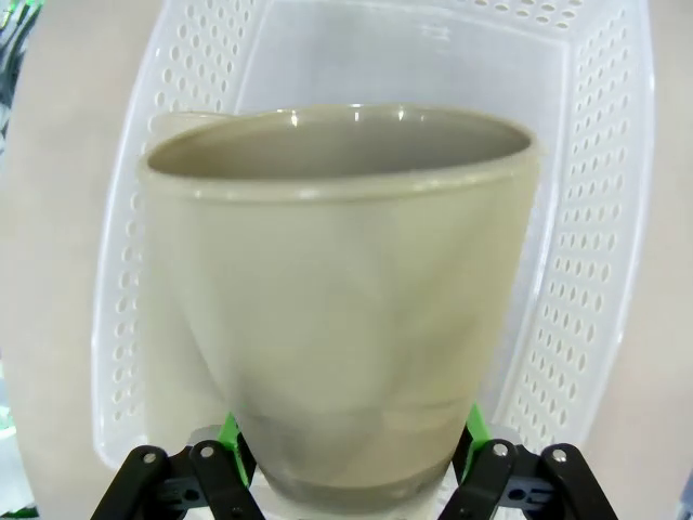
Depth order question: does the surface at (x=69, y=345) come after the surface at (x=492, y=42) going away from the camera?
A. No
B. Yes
B
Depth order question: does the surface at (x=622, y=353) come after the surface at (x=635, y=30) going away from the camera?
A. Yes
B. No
A
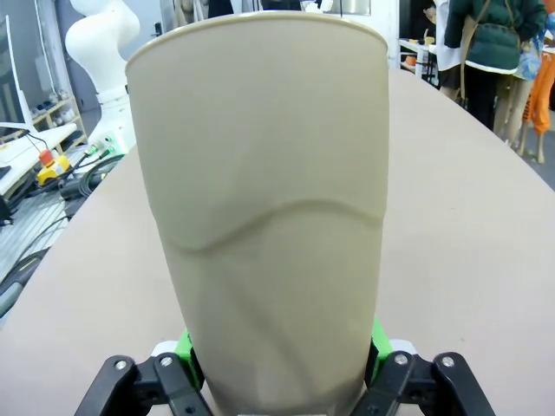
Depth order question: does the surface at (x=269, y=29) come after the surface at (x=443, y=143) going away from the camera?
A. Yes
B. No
B
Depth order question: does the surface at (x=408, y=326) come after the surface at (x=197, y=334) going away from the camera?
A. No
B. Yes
B
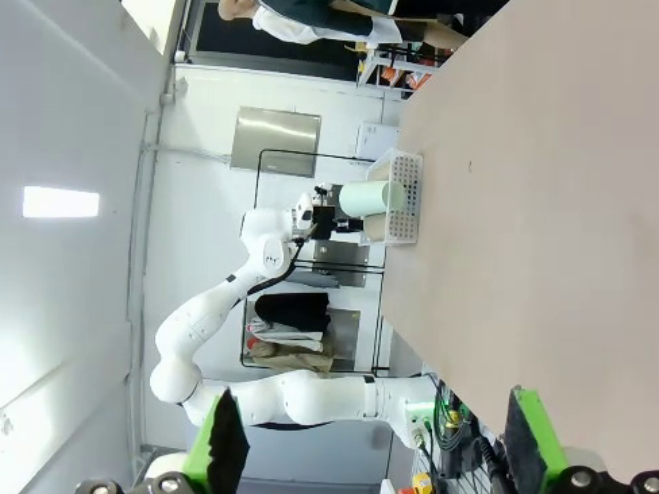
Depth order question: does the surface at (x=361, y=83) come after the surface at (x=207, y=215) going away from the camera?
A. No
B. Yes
A
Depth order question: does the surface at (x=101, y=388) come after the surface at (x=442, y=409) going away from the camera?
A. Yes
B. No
A
